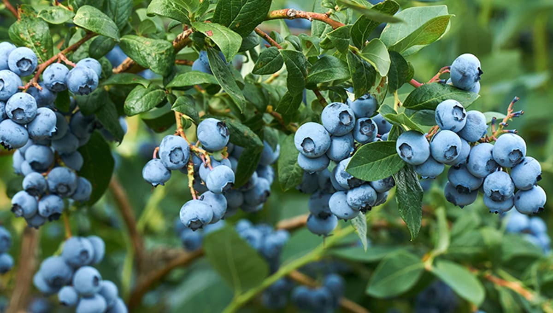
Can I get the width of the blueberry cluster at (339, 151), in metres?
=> 0.044 m
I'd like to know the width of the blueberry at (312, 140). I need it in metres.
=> 0.016 m
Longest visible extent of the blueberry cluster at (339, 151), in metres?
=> 0.062 m
